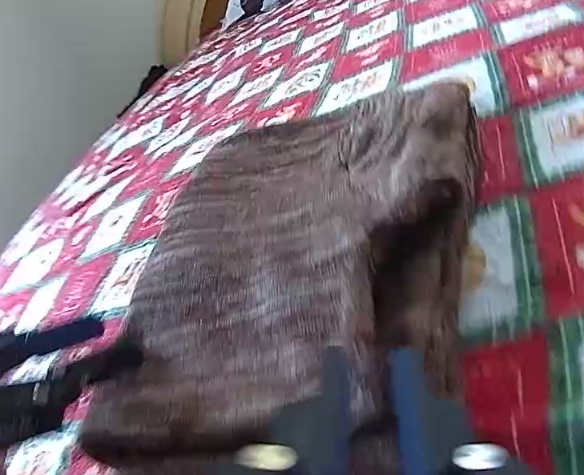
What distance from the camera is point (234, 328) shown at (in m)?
0.22

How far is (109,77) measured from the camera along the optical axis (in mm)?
2133

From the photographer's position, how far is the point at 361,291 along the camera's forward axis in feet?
0.63

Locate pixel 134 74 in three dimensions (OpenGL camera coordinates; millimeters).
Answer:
(-736, 735, -2091)

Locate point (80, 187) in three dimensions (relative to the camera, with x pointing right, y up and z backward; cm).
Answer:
(-39.5, 8.9, -85.2)

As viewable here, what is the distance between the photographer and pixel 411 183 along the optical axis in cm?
21.8

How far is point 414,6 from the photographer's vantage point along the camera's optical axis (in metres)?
0.61

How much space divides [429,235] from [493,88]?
192 mm

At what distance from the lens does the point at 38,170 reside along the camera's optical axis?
1.84 meters

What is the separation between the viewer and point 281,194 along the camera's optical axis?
29.4 cm

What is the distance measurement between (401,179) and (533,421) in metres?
0.13

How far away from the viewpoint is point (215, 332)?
229mm

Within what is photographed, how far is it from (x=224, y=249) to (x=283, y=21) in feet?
3.01

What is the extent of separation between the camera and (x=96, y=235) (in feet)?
1.82

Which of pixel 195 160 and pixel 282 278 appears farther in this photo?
pixel 195 160

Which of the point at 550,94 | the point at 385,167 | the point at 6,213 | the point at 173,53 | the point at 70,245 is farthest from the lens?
the point at 173,53

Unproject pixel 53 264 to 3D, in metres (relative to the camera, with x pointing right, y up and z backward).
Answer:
(-0.315, -0.035, -0.592)

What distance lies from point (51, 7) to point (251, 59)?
1.73 m

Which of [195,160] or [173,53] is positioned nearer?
[195,160]

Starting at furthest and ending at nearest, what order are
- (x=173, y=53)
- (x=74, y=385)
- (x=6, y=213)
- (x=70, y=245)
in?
(x=173, y=53) → (x=6, y=213) → (x=70, y=245) → (x=74, y=385)

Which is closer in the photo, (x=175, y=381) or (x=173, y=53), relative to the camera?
(x=175, y=381)

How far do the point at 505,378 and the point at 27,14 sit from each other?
2.44 metres

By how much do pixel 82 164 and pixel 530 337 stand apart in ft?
3.50
